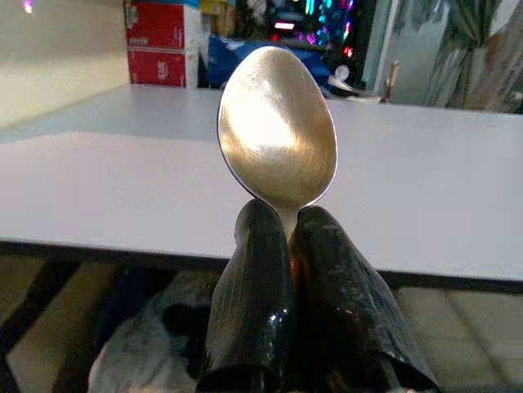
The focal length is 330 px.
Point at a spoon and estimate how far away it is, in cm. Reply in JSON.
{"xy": [278, 123], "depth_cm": 12.1}
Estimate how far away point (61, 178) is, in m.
0.34
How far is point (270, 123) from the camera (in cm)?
12.0
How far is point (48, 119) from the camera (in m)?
0.53
